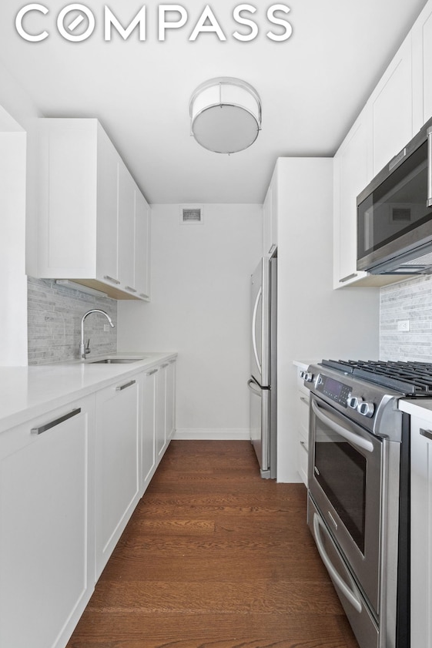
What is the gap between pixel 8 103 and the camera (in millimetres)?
2106

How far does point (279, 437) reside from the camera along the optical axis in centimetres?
282

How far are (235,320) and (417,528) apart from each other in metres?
3.10

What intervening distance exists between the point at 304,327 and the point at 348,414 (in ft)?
4.90

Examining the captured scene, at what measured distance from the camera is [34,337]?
2294mm

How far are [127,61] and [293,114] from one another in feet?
3.34

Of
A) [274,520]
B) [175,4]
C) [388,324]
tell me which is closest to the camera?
[175,4]

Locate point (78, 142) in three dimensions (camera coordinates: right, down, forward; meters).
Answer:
(-0.83, -1.10, 2.45)

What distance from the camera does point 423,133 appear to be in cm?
134

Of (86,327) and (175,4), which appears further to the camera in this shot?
(86,327)

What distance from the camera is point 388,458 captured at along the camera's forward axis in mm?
1102

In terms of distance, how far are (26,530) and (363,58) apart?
2.39 meters

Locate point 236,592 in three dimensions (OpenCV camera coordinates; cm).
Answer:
(9, 111, 157)

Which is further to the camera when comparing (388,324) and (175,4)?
(388,324)

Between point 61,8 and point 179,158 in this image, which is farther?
point 179,158

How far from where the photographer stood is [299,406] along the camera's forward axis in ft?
8.90

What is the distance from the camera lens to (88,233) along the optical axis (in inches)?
95.7

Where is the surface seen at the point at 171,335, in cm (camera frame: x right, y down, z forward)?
(-46, 12, 407)

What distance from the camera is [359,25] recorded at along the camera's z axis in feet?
5.79

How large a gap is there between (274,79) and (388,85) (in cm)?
58

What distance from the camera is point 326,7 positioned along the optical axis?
5.49 ft

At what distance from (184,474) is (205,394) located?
115cm

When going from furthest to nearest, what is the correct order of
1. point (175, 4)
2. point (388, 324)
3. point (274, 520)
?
point (388, 324), point (274, 520), point (175, 4)
